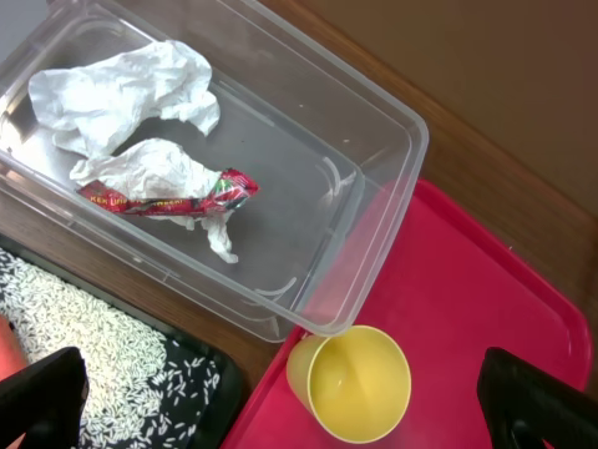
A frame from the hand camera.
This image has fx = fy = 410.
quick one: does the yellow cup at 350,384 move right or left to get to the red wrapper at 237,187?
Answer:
left
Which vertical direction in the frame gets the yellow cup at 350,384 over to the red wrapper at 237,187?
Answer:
up
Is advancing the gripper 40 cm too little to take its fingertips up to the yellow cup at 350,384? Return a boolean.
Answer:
false
